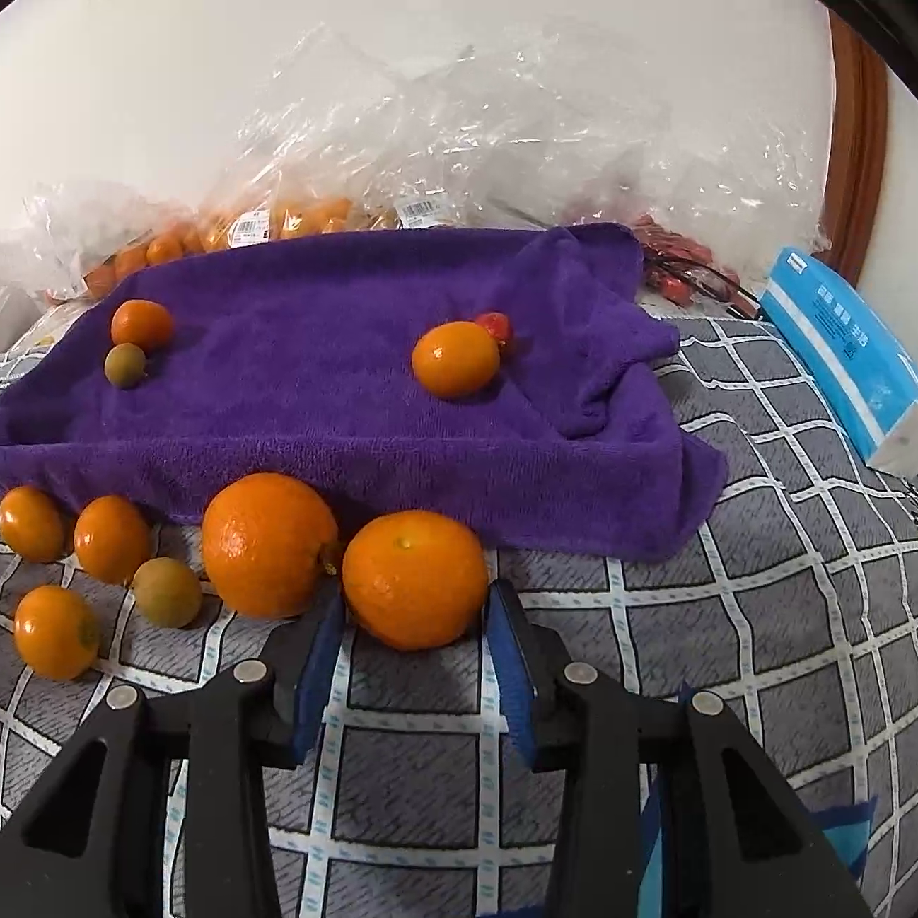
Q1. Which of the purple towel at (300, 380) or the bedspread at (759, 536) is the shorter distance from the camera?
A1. bedspread

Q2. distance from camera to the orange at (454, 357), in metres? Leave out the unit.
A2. 0.167

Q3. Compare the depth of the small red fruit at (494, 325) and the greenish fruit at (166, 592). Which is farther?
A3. small red fruit

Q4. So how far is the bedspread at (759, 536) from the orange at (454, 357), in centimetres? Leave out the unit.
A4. 14.0

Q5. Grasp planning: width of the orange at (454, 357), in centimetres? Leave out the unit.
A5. 3.7

